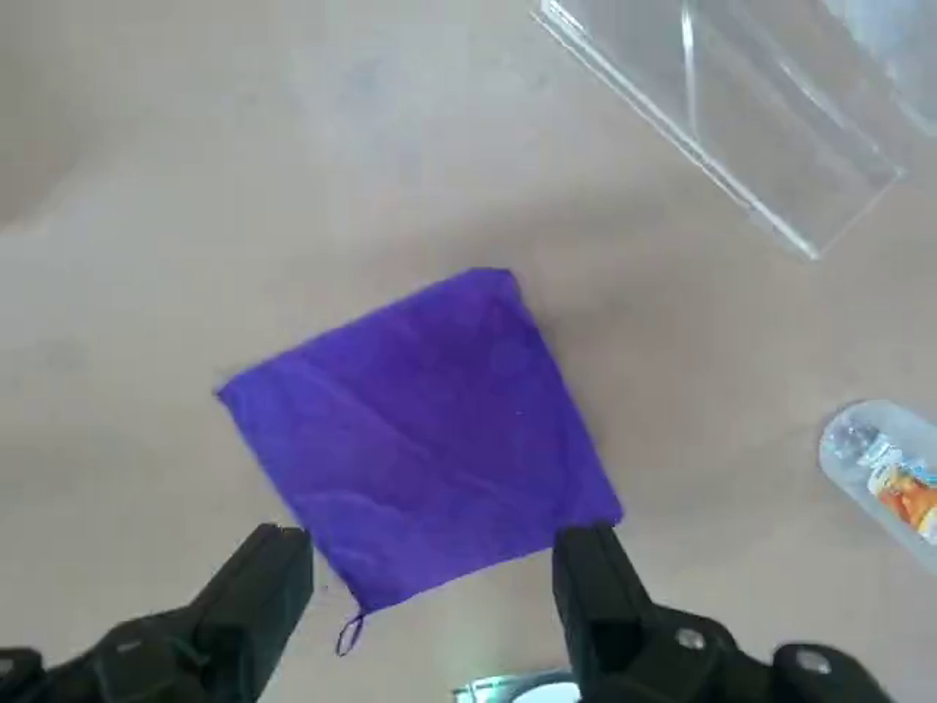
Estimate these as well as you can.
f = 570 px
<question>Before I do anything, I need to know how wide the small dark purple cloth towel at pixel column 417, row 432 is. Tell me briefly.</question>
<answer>Probably around 28.7cm.</answer>
